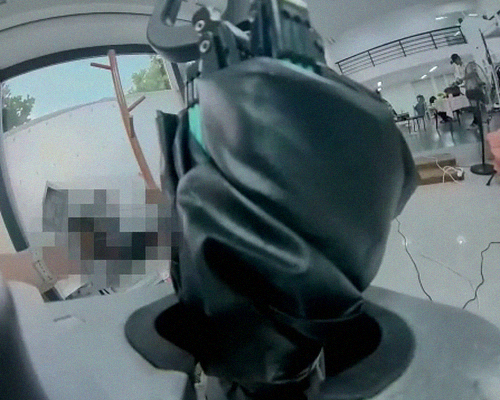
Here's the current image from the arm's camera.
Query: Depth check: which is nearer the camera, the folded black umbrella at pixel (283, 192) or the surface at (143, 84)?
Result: folded black umbrella at pixel (283, 192)
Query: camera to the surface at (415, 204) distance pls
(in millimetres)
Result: 1337
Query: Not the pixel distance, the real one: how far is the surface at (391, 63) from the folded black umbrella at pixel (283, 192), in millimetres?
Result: 6339
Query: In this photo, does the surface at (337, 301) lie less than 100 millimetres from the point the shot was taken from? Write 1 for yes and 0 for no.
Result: 1
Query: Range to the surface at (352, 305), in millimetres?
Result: 61
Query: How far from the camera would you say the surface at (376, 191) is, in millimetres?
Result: 60
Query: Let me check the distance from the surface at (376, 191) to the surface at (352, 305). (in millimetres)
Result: 53
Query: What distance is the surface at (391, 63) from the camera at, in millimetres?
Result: 3039
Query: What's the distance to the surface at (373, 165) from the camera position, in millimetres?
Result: 57
